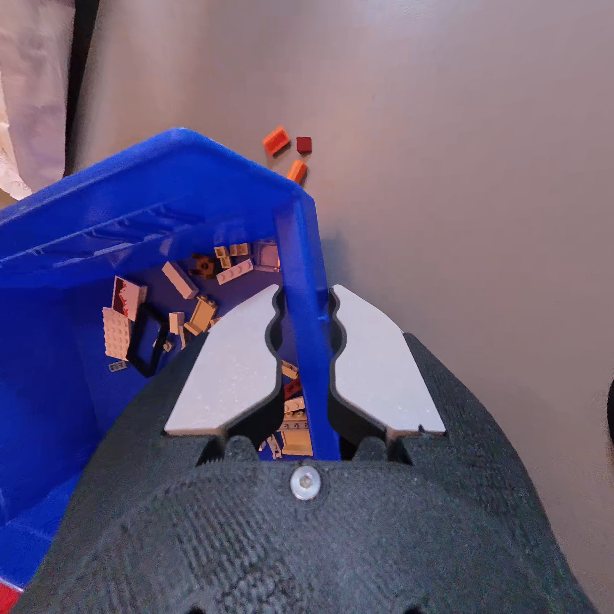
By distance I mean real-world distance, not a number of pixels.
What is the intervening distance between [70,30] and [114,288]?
0.207 m

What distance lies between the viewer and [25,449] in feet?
0.741

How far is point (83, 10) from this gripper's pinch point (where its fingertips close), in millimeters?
293

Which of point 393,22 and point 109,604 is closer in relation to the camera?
point 109,604

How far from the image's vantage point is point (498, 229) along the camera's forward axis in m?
0.136

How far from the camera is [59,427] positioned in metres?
0.249

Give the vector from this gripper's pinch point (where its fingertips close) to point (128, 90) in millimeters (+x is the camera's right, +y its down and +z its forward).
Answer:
(-139, -160, 58)

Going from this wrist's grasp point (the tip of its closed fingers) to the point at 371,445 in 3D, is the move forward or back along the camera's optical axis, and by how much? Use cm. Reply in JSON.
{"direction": "back", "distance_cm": 8.5}

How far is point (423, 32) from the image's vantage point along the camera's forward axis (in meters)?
0.134

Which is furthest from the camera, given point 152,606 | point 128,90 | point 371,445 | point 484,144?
point 128,90

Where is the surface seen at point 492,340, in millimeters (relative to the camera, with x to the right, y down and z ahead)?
(104, 19, 144)

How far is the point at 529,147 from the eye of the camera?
0.126 meters

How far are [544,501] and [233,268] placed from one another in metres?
0.235

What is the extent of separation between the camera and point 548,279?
0.132 meters

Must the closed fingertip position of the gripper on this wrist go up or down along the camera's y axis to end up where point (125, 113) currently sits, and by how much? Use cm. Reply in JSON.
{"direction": "up", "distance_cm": 14.6}

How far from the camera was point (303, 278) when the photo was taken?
12.3 centimetres

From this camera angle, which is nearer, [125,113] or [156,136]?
[156,136]

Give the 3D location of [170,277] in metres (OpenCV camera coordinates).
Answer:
(-0.105, -0.023, 0.199)

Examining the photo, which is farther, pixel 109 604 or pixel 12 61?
pixel 12 61

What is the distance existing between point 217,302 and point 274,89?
0.147m

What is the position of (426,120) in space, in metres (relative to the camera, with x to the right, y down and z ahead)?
(0.065, -0.101, 0.139)

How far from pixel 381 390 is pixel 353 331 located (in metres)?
0.027

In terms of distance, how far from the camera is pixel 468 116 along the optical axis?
0.133 meters

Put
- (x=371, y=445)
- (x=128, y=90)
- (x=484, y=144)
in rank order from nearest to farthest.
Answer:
(x=371, y=445) → (x=484, y=144) → (x=128, y=90)

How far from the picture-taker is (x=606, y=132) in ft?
0.382

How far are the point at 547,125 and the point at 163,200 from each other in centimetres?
18.1

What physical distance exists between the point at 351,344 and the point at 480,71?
0.154m
